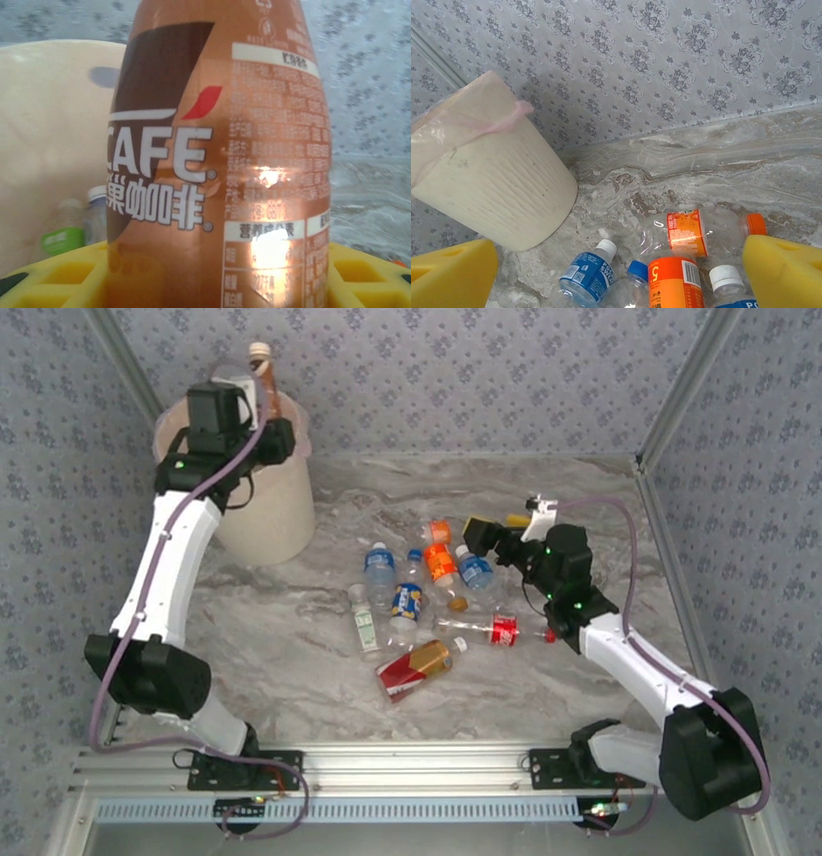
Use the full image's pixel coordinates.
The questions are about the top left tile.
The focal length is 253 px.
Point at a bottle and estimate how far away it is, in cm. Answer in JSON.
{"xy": [218, 161], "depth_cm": 5.3}
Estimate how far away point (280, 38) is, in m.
0.061
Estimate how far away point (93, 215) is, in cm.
34.2
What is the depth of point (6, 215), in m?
0.279
